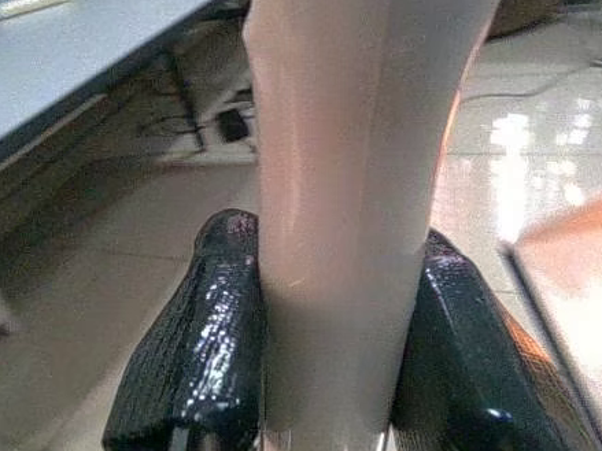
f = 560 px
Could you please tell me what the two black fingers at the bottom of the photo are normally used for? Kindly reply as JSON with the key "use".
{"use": "gripping and holding objects"}
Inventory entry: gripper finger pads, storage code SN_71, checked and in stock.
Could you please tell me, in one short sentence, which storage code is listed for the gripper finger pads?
The storage code listed is SN_71.
How far does the camera sit from the spot at pixel <81, 91>, in inches? Just the number.
22
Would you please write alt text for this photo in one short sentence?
A smooth pale object stands out between two black fingers above a shiny tiled floor.
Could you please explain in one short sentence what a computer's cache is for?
A cache keeps frequently used data close at hand so it can be accessed faster.
What's the range from the camera to the point at <361, 174>, in inches? Just the number.
2
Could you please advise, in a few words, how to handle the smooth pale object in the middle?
Grip it firmly but gently.
